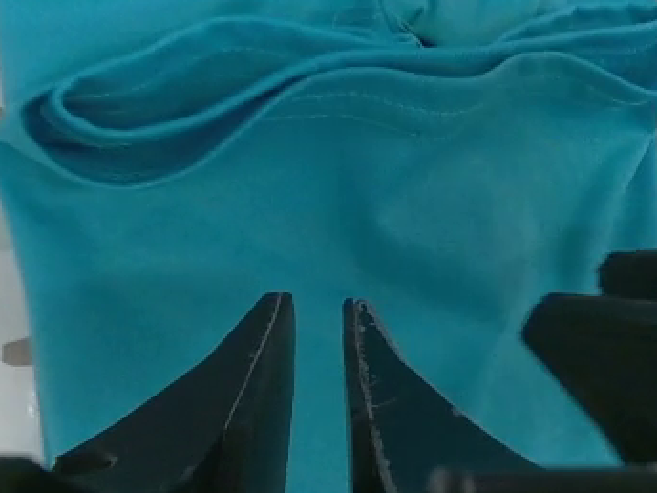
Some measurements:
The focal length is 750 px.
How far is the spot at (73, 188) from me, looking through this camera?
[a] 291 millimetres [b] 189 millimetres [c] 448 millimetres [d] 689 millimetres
[b]
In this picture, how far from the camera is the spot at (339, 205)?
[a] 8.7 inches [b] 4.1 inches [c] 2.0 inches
[a]
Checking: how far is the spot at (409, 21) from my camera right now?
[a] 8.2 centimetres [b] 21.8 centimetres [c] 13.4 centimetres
[b]
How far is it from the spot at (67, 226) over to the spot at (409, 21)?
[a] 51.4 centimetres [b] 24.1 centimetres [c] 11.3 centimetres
[c]
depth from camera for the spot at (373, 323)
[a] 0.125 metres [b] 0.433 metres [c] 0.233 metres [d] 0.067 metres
[a]
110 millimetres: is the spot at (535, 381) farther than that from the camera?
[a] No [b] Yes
[b]
